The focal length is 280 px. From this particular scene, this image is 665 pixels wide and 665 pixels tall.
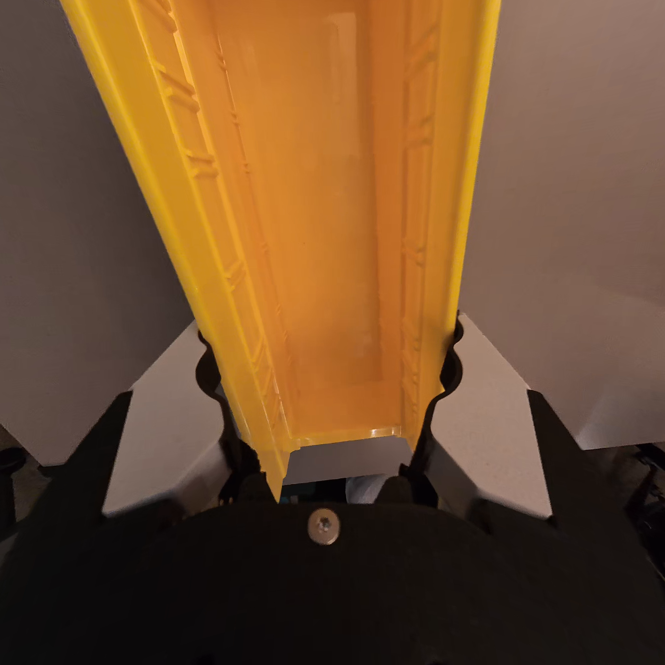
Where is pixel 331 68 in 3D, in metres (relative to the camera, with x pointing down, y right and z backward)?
(-0.146, 0.000, -0.155)

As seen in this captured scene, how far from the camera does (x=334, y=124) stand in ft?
0.547

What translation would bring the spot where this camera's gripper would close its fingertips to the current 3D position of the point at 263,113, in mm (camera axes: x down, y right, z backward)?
(-113, -40, -10)

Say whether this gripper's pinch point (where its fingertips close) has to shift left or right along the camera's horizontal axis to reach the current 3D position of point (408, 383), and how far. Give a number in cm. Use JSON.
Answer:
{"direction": "right", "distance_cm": 4.9}

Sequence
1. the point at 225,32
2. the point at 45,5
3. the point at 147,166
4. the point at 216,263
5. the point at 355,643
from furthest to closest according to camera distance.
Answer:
1. the point at 45,5
2. the point at 225,32
3. the point at 216,263
4. the point at 147,166
5. the point at 355,643

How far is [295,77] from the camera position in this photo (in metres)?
0.156

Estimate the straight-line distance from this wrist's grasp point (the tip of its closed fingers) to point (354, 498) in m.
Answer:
0.512

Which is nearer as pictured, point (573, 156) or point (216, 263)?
point (216, 263)

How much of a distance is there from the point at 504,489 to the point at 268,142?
0.200 m

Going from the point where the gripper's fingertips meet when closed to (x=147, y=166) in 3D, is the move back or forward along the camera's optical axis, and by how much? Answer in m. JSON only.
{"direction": "back", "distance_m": 0.068}

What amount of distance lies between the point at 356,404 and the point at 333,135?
195 millimetres

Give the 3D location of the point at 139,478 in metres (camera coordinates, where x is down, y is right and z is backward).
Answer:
(0.032, -0.043, -0.062)

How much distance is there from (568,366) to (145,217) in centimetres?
45.7

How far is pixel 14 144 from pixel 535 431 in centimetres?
34.3

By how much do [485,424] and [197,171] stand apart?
132 mm

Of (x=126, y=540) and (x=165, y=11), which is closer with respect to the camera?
(x=126, y=540)

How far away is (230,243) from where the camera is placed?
0.438 ft

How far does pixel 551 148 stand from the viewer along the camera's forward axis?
0.218m

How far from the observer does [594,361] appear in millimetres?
324

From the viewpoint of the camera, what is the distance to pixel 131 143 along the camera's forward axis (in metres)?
0.081

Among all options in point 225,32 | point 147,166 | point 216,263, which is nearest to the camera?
point 147,166

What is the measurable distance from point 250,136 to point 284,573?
20.2 centimetres

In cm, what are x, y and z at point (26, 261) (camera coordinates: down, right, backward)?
(-6.0, -25.9, -23.6)

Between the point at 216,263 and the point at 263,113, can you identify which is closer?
the point at 216,263

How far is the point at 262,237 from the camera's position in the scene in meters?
0.189

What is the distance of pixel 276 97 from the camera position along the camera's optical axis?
0.159m

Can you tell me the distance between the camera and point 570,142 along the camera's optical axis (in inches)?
8.51
